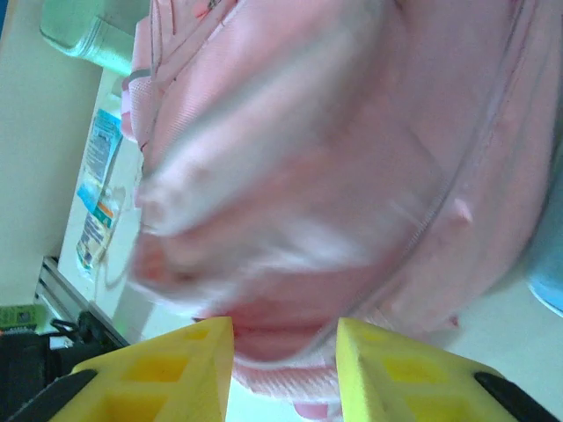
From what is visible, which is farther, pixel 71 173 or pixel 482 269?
pixel 71 173

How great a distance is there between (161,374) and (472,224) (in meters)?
0.142

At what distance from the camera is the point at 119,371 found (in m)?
0.064

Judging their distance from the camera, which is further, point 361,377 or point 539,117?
point 539,117

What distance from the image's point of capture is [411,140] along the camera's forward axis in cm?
16.2

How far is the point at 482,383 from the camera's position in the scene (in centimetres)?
6.0

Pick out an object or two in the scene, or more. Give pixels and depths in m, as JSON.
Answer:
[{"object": "blue-and-white packet", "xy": [95, 189], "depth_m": 0.523}]

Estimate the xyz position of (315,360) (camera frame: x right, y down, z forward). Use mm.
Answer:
(18, 74, 170)

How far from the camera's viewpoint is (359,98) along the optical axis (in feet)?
0.555

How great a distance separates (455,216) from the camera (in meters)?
0.156

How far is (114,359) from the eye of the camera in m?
0.069

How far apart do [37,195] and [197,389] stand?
2.238ft

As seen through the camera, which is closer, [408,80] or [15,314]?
[408,80]

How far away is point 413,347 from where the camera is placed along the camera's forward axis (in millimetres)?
74

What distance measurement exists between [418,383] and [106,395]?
5.5 centimetres

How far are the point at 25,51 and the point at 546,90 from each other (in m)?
0.684

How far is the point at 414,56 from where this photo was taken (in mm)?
166

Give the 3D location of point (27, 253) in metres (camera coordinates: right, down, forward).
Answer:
(-0.453, 0.077, 0.615)
